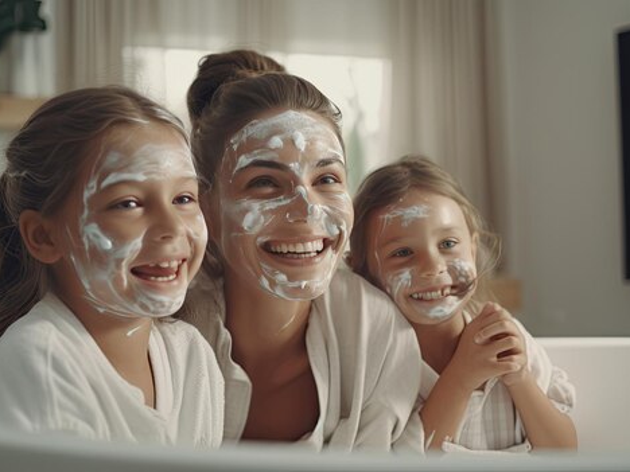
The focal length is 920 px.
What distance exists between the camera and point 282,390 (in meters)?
0.93

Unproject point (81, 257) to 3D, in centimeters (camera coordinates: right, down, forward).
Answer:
(-19, 2, 74)

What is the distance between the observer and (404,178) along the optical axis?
1.02 metres

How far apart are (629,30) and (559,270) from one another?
1102 mm

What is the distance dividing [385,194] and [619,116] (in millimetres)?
2875

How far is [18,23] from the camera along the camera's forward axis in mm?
3053

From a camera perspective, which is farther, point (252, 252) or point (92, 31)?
point (92, 31)

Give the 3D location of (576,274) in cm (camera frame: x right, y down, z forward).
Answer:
(113, 17, 402)

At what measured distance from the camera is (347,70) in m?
4.08

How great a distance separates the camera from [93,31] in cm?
354

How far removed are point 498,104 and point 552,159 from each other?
14.7 inches

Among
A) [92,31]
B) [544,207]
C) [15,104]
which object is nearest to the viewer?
[15,104]

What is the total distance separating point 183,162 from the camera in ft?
2.53

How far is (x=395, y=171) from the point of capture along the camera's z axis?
104cm

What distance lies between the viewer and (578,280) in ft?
13.2

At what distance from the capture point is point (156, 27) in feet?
12.1

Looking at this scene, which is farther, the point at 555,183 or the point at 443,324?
the point at 555,183

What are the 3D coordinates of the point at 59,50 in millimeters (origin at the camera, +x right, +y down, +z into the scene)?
(-974, -710, 3509)

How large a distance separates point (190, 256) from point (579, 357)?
0.69 m

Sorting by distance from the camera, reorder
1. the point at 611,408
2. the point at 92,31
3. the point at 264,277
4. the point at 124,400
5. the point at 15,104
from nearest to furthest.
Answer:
the point at 124,400 < the point at 264,277 < the point at 611,408 < the point at 15,104 < the point at 92,31

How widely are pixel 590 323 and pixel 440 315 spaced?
10.4 ft

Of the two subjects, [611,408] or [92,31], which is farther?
[92,31]

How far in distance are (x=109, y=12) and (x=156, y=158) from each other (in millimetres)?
3032
